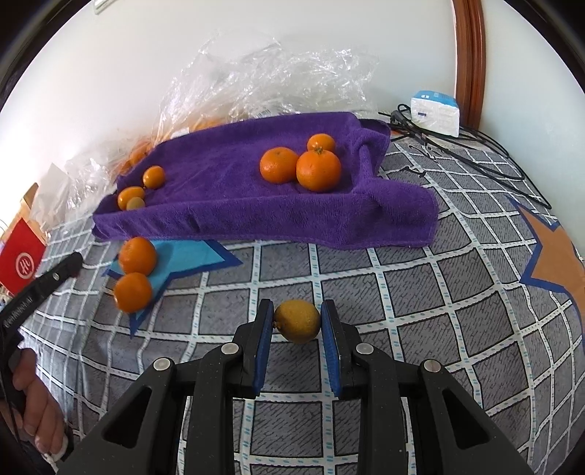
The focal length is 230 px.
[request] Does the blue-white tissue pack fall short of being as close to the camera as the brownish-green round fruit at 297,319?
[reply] yes
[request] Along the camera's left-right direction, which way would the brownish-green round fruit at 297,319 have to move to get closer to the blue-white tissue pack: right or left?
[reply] right
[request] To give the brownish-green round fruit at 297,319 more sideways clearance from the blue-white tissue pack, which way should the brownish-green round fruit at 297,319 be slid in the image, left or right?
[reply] left
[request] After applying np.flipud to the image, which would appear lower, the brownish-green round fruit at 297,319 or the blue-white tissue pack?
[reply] the blue-white tissue pack
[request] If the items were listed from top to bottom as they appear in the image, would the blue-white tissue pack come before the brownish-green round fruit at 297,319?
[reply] yes
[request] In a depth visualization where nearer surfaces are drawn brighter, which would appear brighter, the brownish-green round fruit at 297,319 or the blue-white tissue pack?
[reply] the brownish-green round fruit
